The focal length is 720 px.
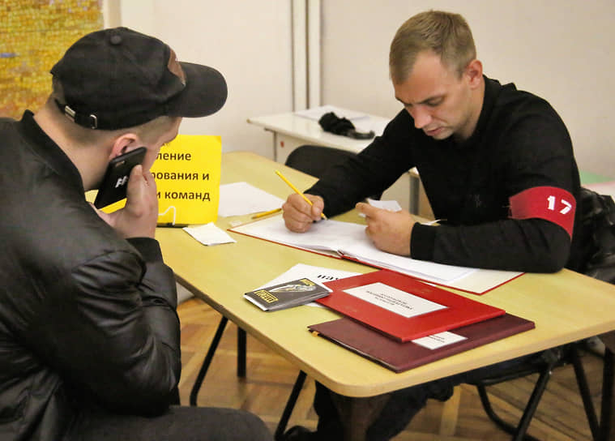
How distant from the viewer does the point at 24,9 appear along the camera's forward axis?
10.4 feet

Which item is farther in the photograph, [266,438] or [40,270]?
[266,438]

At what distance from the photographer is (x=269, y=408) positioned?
268 cm

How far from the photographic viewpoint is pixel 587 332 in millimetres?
1447

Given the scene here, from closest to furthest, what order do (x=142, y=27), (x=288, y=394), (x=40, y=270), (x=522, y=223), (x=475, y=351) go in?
(x=40, y=270) < (x=475, y=351) < (x=522, y=223) < (x=288, y=394) < (x=142, y=27)

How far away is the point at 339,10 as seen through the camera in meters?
4.17

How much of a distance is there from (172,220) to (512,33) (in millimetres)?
1878

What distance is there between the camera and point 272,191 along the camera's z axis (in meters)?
2.43

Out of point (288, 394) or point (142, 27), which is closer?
point (288, 394)

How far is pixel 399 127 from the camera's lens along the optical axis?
2277mm

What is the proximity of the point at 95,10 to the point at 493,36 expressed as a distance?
5.97 feet

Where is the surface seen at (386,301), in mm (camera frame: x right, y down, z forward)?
(166, 170, 1512)

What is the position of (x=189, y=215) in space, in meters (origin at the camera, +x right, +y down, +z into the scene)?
(-0.35, -0.02, 2.12)

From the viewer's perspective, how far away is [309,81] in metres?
4.33

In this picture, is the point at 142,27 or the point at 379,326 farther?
the point at 142,27

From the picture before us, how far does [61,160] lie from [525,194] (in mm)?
1110

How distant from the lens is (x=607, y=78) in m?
2.84

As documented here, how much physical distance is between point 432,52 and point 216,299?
33.0 inches

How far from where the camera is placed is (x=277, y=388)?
283 centimetres

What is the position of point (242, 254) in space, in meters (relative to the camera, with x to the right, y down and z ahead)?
(-0.17, 0.09, 1.87)

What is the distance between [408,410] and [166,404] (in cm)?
64

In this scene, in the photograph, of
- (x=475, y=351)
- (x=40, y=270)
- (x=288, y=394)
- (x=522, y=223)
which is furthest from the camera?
(x=288, y=394)

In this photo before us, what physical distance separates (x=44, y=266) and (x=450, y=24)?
4.05 feet
